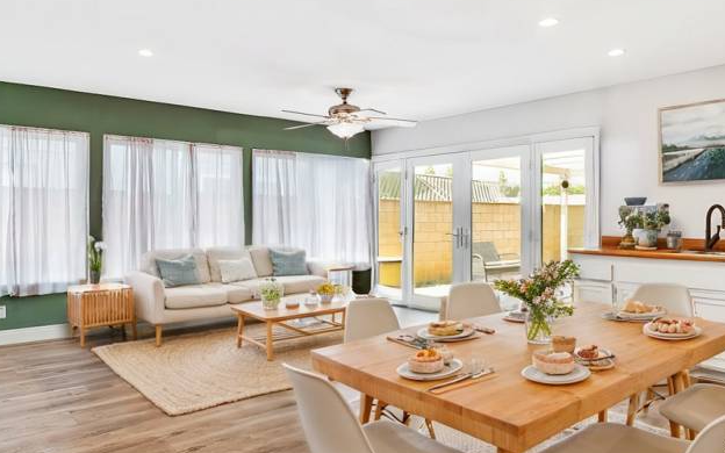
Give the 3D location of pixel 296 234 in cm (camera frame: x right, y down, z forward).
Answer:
(-88, 10, 735)

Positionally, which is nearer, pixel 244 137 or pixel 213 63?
pixel 213 63

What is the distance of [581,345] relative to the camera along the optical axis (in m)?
2.15

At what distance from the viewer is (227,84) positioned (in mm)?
5401

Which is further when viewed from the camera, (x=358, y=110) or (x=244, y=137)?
(x=244, y=137)

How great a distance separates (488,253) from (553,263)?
4.36m

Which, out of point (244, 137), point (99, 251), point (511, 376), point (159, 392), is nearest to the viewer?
point (511, 376)

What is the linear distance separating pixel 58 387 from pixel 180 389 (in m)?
0.94

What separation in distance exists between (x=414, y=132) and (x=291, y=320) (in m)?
3.57

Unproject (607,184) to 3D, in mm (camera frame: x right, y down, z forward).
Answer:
(2419, -419, 5280)

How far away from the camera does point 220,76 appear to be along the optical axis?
16.7 feet

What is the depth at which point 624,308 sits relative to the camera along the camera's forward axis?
2707 millimetres

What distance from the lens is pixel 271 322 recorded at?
4649 mm

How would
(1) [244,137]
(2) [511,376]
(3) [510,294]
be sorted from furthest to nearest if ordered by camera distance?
(1) [244,137], (3) [510,294], (2) [511,376]

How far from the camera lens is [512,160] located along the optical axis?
20.2ft

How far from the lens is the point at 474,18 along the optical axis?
3546 millimetres

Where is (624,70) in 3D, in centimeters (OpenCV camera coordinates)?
(231, -137, 471)

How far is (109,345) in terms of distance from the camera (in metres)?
5.21

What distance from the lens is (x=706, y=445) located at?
1.37 meters

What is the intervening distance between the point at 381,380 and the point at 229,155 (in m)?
5.49

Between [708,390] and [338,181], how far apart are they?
5.89 metres

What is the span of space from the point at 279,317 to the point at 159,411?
138 cm

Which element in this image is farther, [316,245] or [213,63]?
[316,245]
